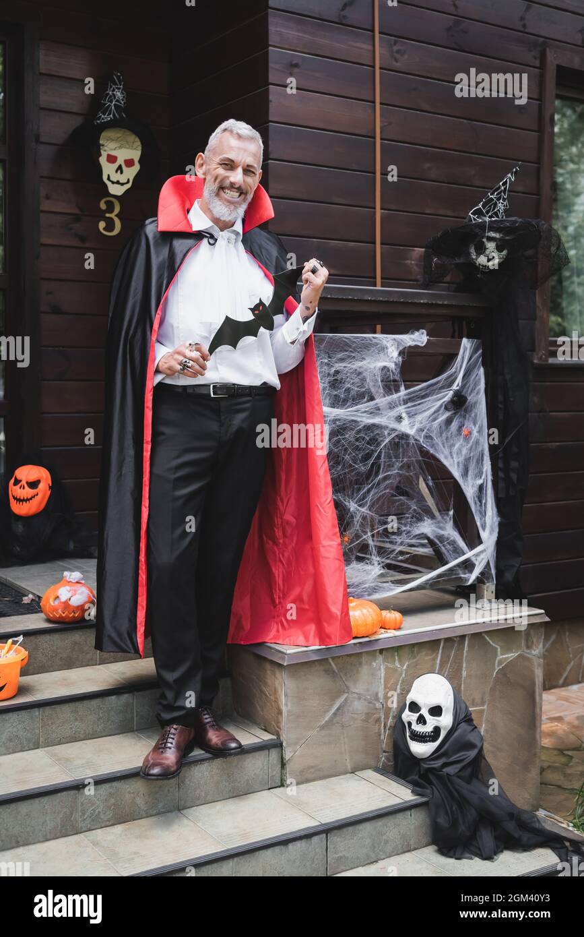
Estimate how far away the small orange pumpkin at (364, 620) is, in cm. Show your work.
Edge pixels: (364, 599), (364, 638)
True span ≈ 14.2 cm
Span in pixels = 638 − 599 = 39 px
Focal length ≈ 940 px
Depth = focal length × true span / span in pixels = 940 × 14.2 / 39 = 342.3 cm
